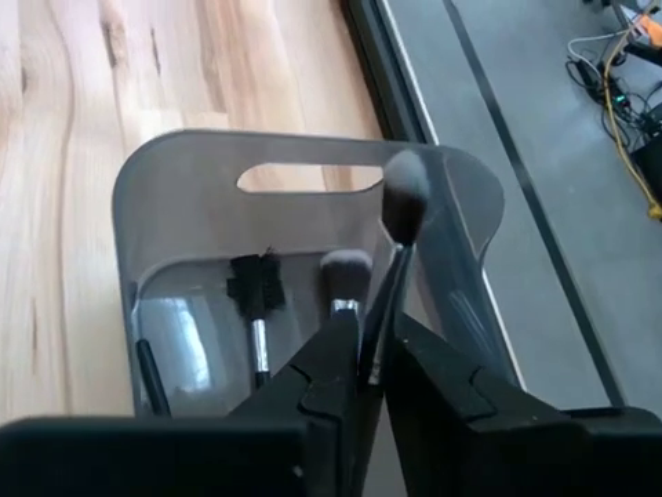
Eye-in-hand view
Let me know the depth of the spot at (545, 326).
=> 154.1 cm from the camera.
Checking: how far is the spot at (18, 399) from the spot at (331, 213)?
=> Estimated: 13.4 cm.
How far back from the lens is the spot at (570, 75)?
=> Somewhere near 236.1 cm.
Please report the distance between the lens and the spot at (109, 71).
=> It's about 21.0 cm away.
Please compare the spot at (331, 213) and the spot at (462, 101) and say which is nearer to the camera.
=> The spot at (331, 213) is nearer the lens.
